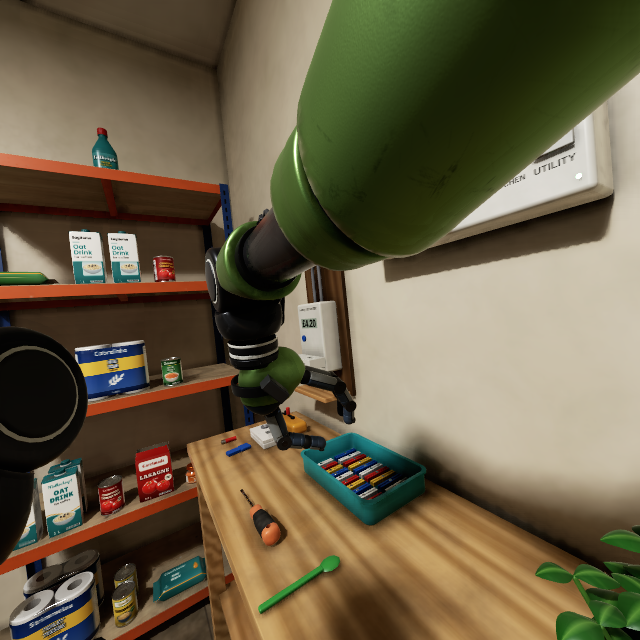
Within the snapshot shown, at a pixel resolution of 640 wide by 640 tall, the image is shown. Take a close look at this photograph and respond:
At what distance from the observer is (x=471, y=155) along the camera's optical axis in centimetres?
7.9

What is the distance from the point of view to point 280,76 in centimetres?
108.6

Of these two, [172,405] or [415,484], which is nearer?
[415,484]

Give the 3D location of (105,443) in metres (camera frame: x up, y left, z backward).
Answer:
(-0.604, 1.049, -1.395)

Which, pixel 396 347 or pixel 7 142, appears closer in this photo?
pixel 396 347

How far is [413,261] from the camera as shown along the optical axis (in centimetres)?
65.5

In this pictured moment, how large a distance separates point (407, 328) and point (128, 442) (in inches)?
60.02

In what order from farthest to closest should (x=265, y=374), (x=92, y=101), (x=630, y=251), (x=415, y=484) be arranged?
(x=92, y=101) > (x=415, y=484) > (x=630, y=251) > (x=265, y=374)

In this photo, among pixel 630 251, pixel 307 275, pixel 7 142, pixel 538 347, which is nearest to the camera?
pixel 630 251

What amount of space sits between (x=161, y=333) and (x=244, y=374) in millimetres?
1424

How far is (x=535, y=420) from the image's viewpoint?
0.48m

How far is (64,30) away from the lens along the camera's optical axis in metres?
1.36

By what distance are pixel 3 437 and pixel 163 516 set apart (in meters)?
1.84

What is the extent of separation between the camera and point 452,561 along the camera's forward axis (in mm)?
445

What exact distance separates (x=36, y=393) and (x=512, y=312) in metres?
0.59

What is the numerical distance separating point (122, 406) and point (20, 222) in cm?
98.0

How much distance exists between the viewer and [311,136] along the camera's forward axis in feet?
0.32

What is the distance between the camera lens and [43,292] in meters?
0.95

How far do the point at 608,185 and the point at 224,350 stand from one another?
167.9 cm

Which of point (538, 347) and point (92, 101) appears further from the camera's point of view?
point (92, 101)

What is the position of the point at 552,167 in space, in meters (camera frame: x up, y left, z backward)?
(0.196, -0.299, -0.367)

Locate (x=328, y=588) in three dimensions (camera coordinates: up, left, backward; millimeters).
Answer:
(-397, -13, -422)

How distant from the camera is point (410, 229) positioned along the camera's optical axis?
0.342ft
